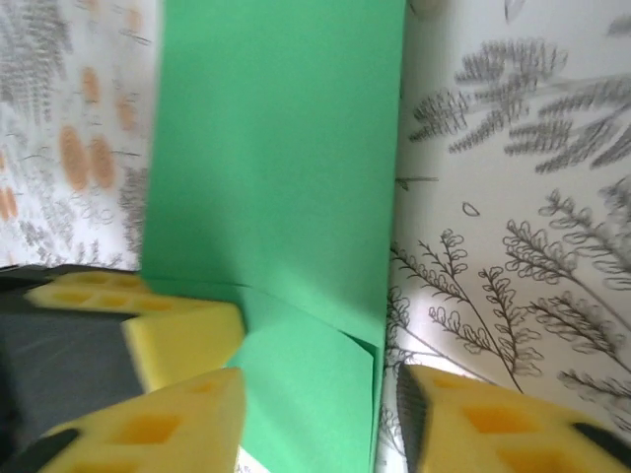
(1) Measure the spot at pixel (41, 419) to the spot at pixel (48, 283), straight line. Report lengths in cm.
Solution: 4.5 cm
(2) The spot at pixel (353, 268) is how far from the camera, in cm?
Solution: 11.1 cm
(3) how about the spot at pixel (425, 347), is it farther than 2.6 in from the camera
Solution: yes
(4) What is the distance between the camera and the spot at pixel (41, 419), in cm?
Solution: 10.4 cm
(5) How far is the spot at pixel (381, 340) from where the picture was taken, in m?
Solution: 0.110 m
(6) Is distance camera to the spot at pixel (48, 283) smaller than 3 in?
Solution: no
